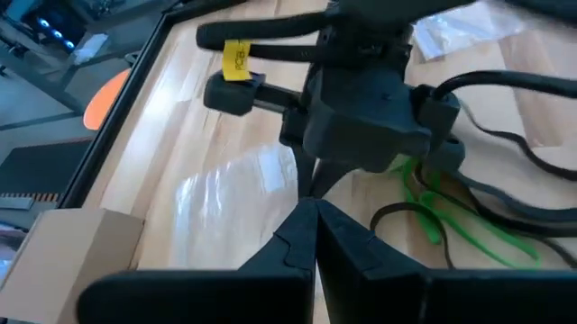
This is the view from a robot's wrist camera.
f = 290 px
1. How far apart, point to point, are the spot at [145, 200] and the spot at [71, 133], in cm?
Approx. 240.8 centimetres.
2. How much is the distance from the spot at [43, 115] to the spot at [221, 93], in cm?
Approx. 323.4 centimetres.
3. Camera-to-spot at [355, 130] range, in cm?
Approx. 14.4 centimetres.
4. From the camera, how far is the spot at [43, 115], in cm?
Approx. 257.3 centimetres.
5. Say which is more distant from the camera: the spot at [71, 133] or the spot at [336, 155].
The spot at [71, 133].
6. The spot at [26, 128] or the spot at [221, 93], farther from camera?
The spot at [26, 128].
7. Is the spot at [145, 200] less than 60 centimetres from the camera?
Yes.
